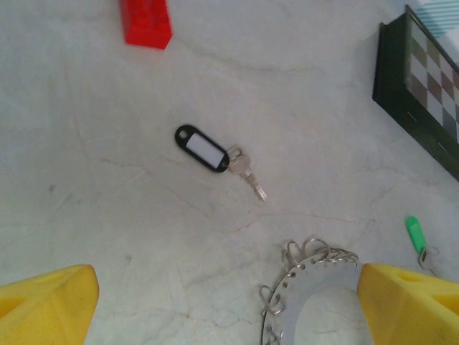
If the green plastic tag seen at (x=413, y=226) were removed, would the number of items to the left of the gripper, from the camera's view, go down?
A) yes B) no
-> B
If every pixel's x is replaced by image width minus x, does the green plastic tag seen at (x=413, y=226) then sit to the left or right of the red block seen at (x=147, y=26)?
A) left B) right
-> A
In a horizontally flipped copy of this photo, which side of the red block seen at (x=147, y=26) would the small silver key seen at (x=239, y=159) be on: right or left?
A) left B) right
-> A
Which wording, farther from or closer to, turns 'the green plastic tag seen at (x=413, y=226) is ___ the lens than the small silver key seen at (x=239, y=159)' into an incorrect statement?
A) closer to B) farther from
-> A
